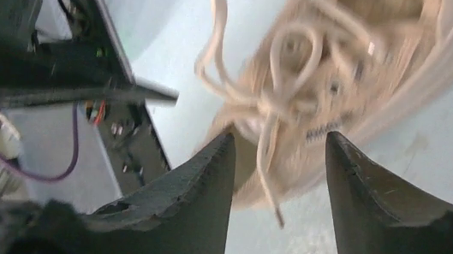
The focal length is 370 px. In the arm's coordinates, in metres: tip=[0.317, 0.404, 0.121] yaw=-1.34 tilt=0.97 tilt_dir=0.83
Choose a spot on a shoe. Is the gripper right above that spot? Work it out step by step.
Shoe: at (391, 16)
Spot straight below the gripper: (351, 114)
Offset right in the image ≈ 0.012 m
Offset up in the image ≈ 0.051 m
Image right, in the arm's axes = (cos(yaw), sin(yaw)) = (cos(-1.34), sin(-1.34)) = (0.229, -0.973)
Image up, in the arm's axes = (-sin(yaw), cos(yaw)) = (0.973, 0.229)
Move = offset right × image right + offset up × image up = 0.012 × (0.229, -0.973) + 0.051 × (0.973, 0.229) = (0.052, 0.000) m
Goal = tip + move = (0.317, 0.404) + (0.052, 0.000) = (0.369, 0.404) m
Distance to move = √(0.052² + 0.000²) = 0.052 m
Lined up (within 0.02 m)? 0.052 ≥ 0.02, so no
